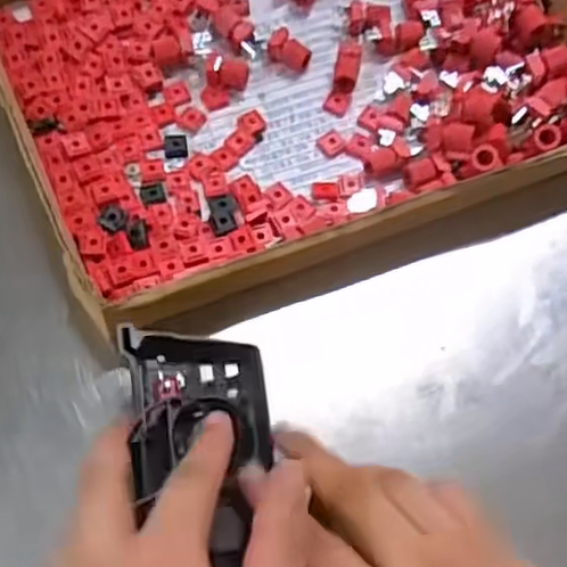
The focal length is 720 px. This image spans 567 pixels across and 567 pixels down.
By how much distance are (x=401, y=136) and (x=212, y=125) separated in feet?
0.348

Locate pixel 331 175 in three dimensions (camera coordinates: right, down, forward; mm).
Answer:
(26, -56, 422)

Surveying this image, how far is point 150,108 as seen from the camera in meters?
0.433

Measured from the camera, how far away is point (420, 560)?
262 millimetres

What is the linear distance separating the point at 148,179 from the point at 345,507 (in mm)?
217

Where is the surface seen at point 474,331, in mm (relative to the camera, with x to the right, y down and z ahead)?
(100, 28, 385)

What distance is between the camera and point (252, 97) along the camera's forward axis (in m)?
0.446

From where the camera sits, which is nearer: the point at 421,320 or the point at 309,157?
the point at 421,320

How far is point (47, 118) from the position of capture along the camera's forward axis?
1.370ft

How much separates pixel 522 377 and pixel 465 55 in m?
0.188

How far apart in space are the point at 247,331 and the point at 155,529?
0.476ft

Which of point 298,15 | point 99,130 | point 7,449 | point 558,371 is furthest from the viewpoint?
point 298,15

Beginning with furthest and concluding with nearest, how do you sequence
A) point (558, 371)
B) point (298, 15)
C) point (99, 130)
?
point (298, 15), point (99, 130), point (558, 371)

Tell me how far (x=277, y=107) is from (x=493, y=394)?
0.206m

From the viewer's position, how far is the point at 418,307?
1.274 feet

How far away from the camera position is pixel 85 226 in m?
0.391

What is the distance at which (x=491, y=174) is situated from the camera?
0.393 m

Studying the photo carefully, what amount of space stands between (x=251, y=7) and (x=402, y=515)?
0.327 metres

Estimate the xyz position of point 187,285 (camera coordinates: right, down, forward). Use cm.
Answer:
(-4.8, 0.3, 36.1)

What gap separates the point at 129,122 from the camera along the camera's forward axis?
426mm

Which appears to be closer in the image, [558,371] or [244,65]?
[558,371]

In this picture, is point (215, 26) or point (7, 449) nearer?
point (7, 449)

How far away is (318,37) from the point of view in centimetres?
46.2
